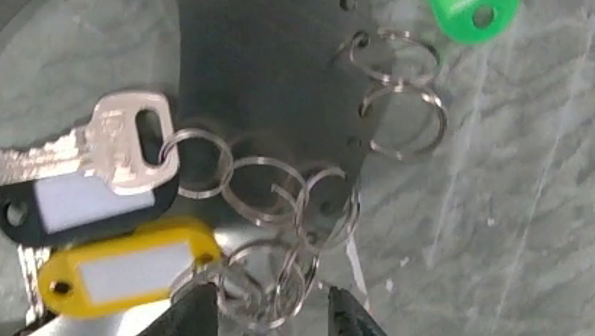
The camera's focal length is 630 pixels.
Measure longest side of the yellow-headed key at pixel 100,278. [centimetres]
I make the yellow-headed key at pixel 100,278 about 4.9 centimetres.
